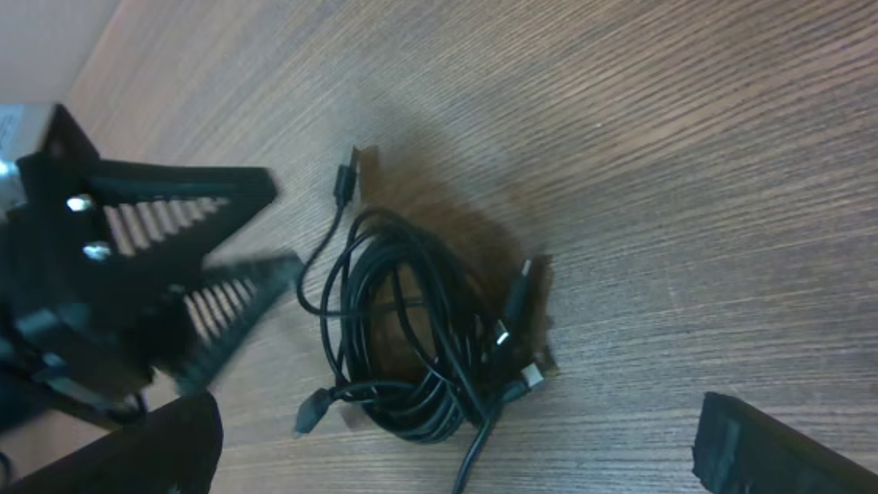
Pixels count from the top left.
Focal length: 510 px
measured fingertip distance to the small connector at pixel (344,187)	20 centimetres
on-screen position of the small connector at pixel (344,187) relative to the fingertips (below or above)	above
